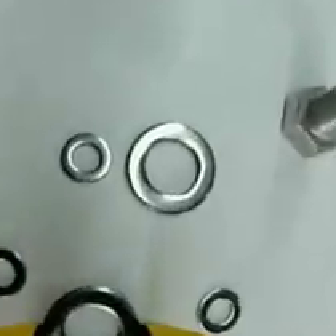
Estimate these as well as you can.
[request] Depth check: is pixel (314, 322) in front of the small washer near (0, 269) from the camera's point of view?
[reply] Nope
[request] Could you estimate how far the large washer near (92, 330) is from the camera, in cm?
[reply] About 11.8 centimeters
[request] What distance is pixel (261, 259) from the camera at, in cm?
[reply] About 13.8 centimeters
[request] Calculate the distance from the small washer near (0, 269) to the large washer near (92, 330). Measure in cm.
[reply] About 4.3 centimeters
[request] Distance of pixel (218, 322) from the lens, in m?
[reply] About 0.130 meters
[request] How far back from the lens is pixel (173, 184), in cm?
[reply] About 13.4 centimeters
